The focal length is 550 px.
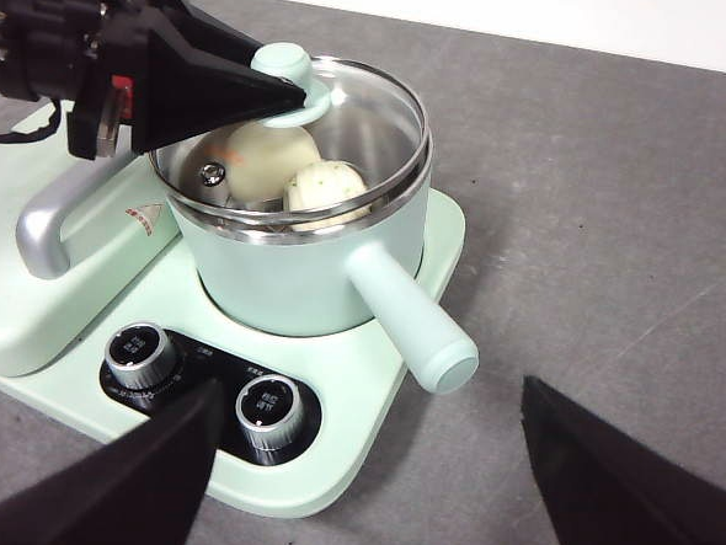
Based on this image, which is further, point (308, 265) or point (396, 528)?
point (396, 528)

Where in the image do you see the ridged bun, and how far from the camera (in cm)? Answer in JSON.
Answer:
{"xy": [324, 186], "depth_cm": 32.6}

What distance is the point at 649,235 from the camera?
45.9 cm

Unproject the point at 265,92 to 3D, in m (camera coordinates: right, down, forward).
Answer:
(-0.048, -0.089, 0.275)

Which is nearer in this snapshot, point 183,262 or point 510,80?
point 183,262

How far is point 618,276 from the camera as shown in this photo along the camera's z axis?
0.43 meters

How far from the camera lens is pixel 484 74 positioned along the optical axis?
2.109 feet

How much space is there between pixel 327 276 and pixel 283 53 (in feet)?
0.40

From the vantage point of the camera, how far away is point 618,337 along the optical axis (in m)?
0.39

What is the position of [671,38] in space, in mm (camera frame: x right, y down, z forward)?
(352, -268, 627)

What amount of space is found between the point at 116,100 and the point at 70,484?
0.714ft

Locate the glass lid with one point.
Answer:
(336,106)

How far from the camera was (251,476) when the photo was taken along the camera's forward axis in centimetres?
27.9

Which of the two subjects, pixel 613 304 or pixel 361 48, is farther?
pixel 361 48

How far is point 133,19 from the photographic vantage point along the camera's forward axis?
0.25 meters

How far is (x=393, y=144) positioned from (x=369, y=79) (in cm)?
4.5

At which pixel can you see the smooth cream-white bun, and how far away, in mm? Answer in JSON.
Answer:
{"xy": [266, 154], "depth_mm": 342}

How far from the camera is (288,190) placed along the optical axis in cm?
34.0

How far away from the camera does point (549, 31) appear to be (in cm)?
68.1

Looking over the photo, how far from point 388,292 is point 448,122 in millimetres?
357
